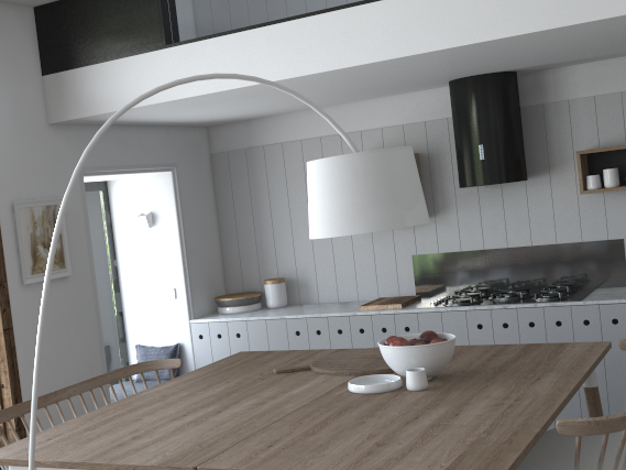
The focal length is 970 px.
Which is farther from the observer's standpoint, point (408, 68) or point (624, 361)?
point (624, 361)

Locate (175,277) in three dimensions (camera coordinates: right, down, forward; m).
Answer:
(-0.99, 0.31, 6.96)

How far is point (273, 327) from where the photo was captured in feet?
21.9

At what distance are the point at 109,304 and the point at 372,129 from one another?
2276mm

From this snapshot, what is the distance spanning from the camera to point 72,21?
5.52 metres

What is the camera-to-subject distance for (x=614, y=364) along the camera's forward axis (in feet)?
19.0

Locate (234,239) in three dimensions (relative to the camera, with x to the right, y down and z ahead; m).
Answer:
(-0.60, 0.03, 7.37)

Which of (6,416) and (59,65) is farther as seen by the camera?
(59,65)

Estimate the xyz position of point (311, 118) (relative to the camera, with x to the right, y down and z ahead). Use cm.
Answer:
(-2, -84, 705)

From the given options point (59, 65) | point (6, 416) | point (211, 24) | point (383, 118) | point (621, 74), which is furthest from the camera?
point (383, 118)

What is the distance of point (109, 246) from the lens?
23.3 feet

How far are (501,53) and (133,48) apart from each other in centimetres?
197

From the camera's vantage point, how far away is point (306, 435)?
3.29 meters

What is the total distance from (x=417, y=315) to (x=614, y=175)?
1.42m

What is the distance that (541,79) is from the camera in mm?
6395

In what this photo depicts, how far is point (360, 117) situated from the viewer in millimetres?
6901

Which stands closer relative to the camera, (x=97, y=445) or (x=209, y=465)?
(x=209, y=465)

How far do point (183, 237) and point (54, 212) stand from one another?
4.78 feet

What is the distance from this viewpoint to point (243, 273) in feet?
24.2

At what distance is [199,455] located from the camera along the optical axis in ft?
10.3

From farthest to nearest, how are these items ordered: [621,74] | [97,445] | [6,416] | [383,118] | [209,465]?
[383,118] → [621,74] → [6,416] → [97,445] → [209,465]

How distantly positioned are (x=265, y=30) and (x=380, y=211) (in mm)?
1874

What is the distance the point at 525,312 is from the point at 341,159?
110 inches
